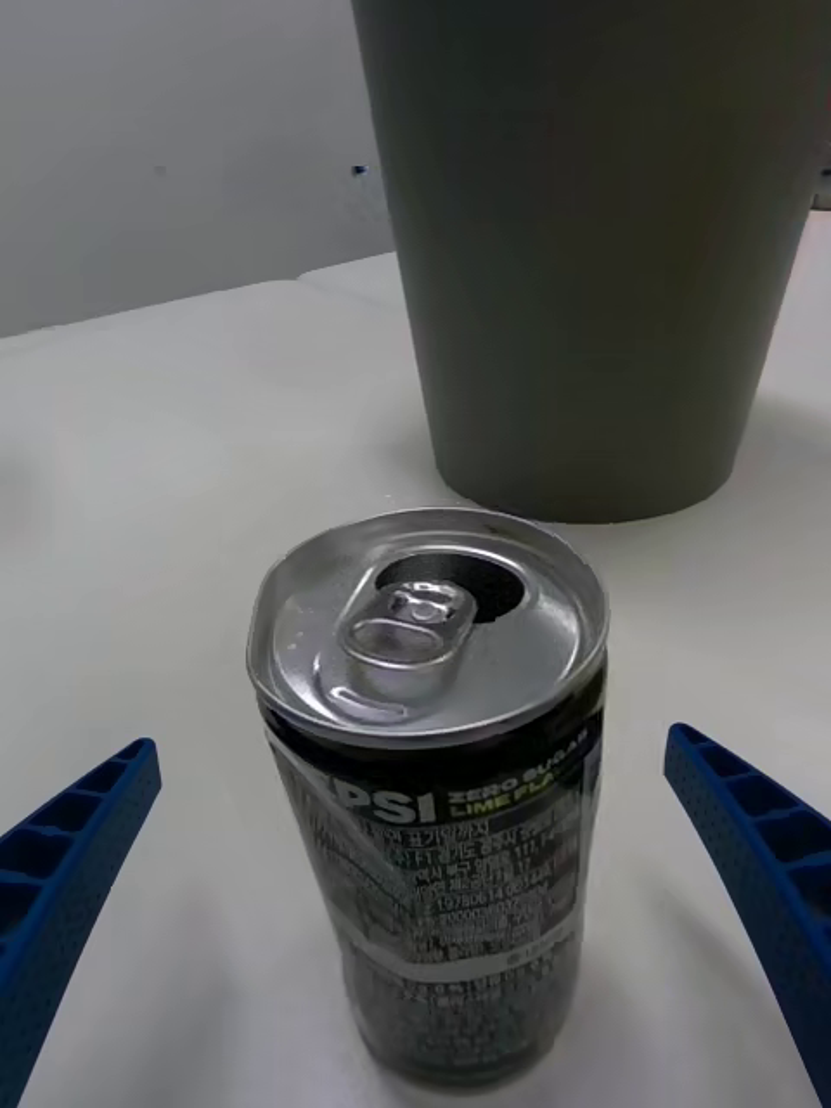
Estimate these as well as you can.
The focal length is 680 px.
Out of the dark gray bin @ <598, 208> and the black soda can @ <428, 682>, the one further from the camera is the dark gray bin.
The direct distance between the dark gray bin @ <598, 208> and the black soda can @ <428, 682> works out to twenty centimetres.
